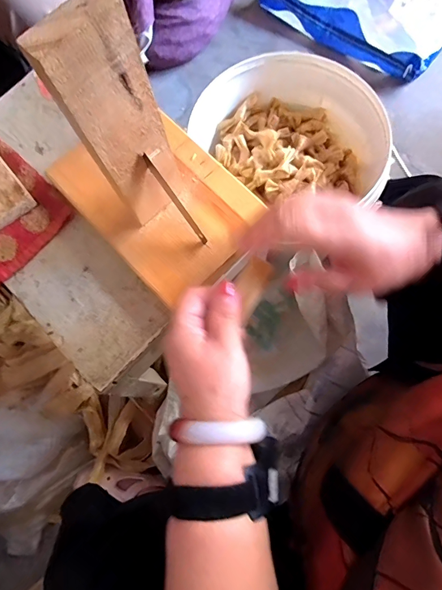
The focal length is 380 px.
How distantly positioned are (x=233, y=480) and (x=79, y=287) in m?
0.248

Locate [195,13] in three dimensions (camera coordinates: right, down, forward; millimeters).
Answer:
(-59, -666, 912)

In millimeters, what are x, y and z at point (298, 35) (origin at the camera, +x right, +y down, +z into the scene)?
(209, -690, 1018)

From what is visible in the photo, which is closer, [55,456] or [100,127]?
[100,127]

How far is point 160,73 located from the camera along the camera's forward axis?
102.0 cm

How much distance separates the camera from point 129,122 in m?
0.273

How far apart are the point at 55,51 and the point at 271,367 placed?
46.2cm

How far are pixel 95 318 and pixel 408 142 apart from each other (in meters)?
0.879

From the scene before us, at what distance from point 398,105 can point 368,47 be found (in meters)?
0.176

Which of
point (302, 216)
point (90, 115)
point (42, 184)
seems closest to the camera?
point (90, 115)

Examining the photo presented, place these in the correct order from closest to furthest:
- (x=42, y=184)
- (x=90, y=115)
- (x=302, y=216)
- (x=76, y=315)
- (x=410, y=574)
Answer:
(x=410, y=574), (x=90, y=115), (x=302, y=216), (x=76, y=315), (x=42, y=184)

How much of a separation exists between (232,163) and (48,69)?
18.32 inches

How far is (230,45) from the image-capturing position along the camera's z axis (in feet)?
3.390

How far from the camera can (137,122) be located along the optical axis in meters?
0.279

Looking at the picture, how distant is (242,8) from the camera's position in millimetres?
1056

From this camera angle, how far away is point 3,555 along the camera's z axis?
74.4 cm

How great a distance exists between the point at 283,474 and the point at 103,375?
0.943 feet

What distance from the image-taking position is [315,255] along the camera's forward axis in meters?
0.281

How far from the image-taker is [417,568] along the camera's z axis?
0.614 feet

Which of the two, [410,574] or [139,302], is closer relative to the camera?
[410,574]

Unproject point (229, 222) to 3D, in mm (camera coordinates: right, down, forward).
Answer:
(9, -72, 378)

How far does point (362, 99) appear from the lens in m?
0.589
